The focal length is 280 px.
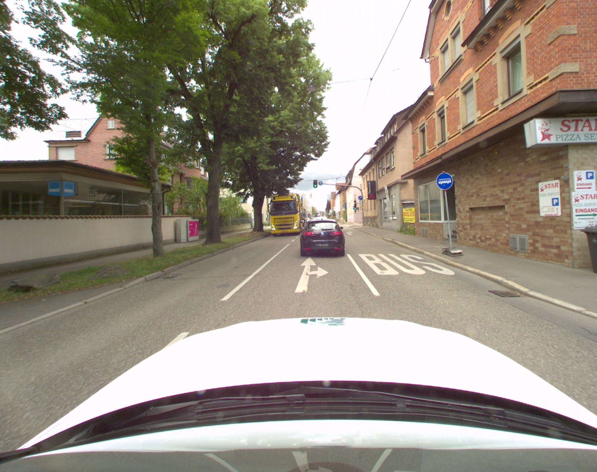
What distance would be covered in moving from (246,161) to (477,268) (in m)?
20.3

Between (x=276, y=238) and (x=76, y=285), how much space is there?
15302 millimetres

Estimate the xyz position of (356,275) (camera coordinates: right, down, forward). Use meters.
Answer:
(1.50, 0.99, 7.11)

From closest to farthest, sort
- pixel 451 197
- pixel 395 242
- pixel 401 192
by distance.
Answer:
1. pixel 451 197
2. pixel 395 242
3. pixel 401 192

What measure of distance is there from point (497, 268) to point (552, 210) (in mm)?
2053

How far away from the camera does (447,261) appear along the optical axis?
339 inches

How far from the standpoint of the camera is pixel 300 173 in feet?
102

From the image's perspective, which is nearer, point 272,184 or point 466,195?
point 466,195

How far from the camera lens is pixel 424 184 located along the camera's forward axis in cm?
1522

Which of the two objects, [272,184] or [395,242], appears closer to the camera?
[395,242]

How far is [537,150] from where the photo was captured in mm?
6943

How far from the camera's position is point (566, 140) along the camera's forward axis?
5.91 m

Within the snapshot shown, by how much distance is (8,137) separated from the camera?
1075 cm

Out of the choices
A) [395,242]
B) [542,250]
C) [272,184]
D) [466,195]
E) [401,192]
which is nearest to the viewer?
[542,250]

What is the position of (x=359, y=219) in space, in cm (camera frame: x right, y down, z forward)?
(1166, -307, 5113)

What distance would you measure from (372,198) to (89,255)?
23563 millimetres

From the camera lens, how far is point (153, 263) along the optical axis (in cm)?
964

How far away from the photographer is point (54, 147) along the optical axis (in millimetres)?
28857

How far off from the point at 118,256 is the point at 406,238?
14690mm

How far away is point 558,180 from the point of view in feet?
21.0

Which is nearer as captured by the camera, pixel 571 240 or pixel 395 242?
pixel 571 240

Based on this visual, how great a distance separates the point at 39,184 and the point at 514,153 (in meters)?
22.7

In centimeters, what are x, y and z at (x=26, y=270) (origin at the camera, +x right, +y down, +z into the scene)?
(-883, 105, 988)
